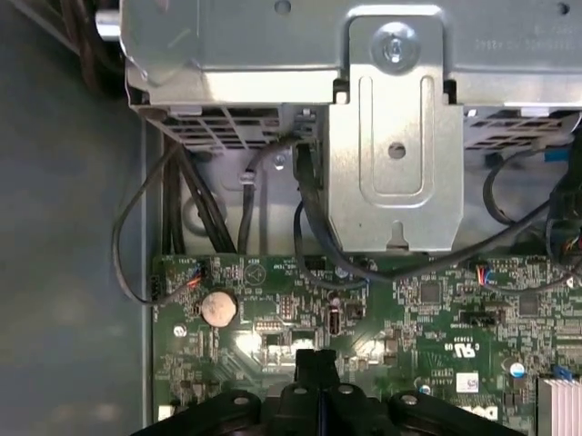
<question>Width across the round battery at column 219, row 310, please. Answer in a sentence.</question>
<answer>The round battery at column 219, row 310 has a width of 20 mm.</answer>
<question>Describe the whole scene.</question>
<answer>A silver metal housing with a bracket fills the top of the view, and a green circuit board lies below it. Dark cables run between them and across the board. A black gripper reaches in from the bottom edge, and a plain grey surface is on the left.</answer>
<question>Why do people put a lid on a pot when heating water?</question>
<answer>A lid keeps heat in, so the water boils faster.</answer>
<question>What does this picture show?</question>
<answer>It shows the inside of an electronic device, with a green circuit board, dark cables and a silver metal housing, seen above a black gripper.</answer>
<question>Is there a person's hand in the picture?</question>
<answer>No, there is no person's hand in view.</answer>
